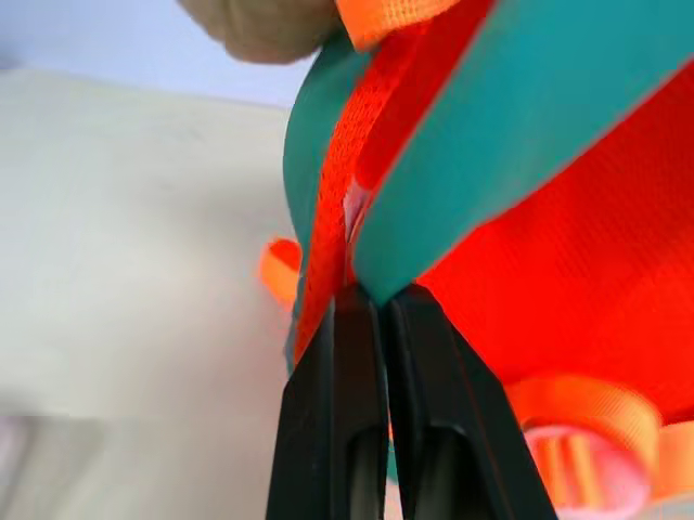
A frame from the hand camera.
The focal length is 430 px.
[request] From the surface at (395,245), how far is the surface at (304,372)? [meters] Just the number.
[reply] 0.03
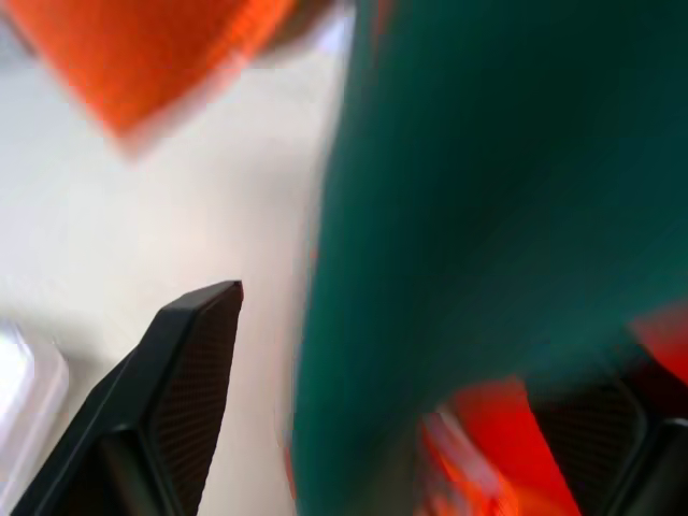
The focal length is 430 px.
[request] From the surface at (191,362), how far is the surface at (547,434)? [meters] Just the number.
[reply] 0.07
